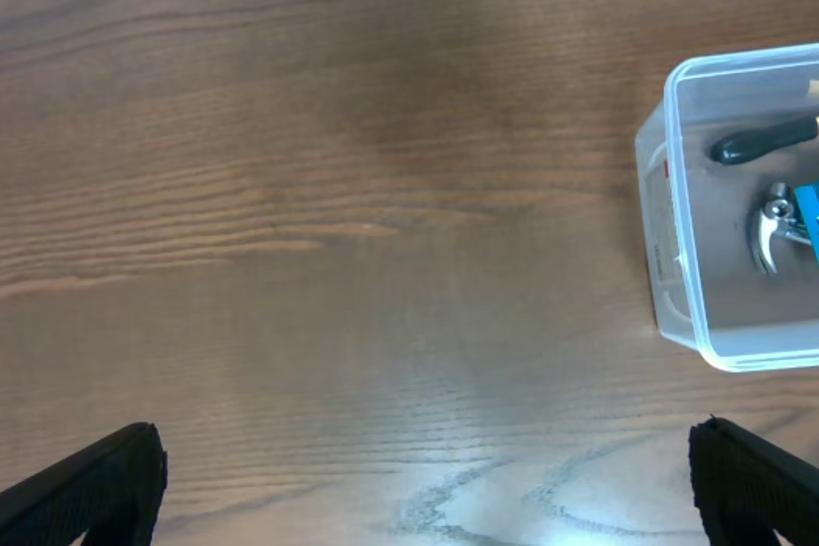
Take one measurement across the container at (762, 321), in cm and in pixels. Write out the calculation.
True span ≈ 18.7 cm
Edges: (784, 48), (810, 365)
Span in pixels = √((810 − 784)² + (365 − 48)²) = 318 px
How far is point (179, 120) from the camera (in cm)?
41.2
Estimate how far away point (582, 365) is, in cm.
38.7
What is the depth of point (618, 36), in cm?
40.1
